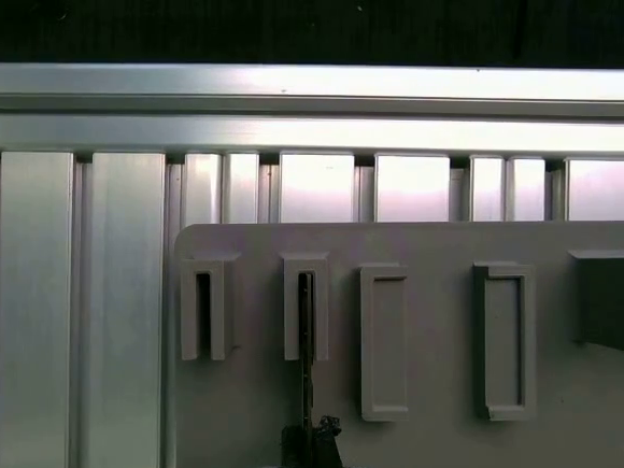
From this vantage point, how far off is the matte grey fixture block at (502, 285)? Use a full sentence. The estimated depth of the matte grey fixture block at (502, 285) from the camera is 16.0 centimetres.
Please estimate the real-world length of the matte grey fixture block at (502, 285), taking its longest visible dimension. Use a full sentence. The actual length of the matte grey fixture block at (502, 285) is close to 5.9 centimetres.
